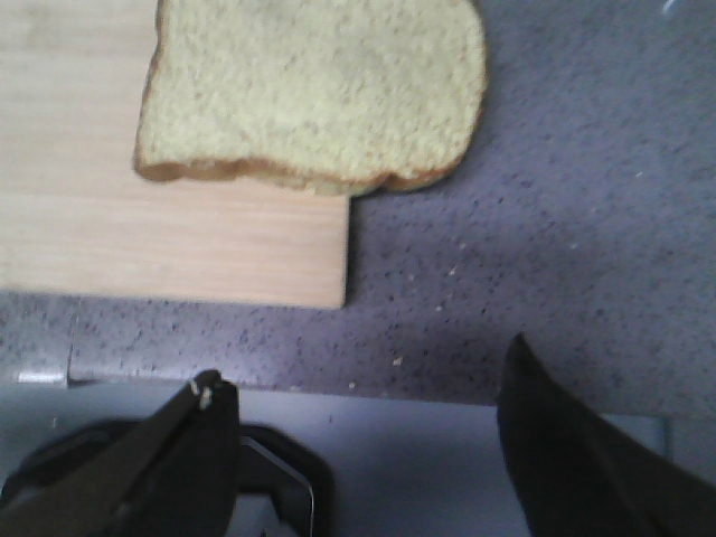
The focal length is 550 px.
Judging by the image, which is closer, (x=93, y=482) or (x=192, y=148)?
(x=93, y=482)

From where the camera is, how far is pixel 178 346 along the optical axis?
244 millimetres

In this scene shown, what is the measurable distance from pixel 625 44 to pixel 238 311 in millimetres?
229

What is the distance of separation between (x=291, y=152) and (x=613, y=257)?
155 mm

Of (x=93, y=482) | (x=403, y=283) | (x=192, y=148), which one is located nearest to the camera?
(x=93, y=482)

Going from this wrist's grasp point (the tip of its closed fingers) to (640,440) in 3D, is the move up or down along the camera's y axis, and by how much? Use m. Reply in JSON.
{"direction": "down", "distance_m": 0.049}

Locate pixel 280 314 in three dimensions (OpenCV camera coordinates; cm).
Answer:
(-3.4, 2.7, 24.9)

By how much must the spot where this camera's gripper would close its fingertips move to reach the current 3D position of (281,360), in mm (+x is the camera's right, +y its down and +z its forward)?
(-36, 15, 128)

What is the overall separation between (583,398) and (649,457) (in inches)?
7.22

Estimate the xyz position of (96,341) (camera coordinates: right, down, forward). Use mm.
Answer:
(-113, 38, 243)

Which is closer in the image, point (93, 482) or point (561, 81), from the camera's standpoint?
point (93, 482)

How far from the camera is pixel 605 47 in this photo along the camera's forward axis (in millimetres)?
275

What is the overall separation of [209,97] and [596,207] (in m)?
0.182

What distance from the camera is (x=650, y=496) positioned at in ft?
0.221

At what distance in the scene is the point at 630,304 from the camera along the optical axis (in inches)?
9.99

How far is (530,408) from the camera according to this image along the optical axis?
3.78 inches

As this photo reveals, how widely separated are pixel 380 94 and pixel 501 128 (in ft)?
0.222

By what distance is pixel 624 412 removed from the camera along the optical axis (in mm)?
246

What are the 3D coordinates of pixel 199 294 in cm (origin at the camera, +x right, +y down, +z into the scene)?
(-6.5, 1.7, 23.3)

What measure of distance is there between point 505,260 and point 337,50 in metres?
0.120

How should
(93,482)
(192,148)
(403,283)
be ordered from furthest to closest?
1. (403,283)
2. (192,148)
3. (93,482)

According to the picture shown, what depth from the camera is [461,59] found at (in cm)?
23.8

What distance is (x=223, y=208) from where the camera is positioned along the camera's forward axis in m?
0.240

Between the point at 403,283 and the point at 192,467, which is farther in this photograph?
the point at 403,283

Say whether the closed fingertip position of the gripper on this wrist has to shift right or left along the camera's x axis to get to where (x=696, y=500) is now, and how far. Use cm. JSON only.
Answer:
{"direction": "right", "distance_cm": 3.8}

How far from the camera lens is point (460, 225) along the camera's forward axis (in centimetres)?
25.7

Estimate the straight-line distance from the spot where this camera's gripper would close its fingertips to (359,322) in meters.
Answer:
0.132
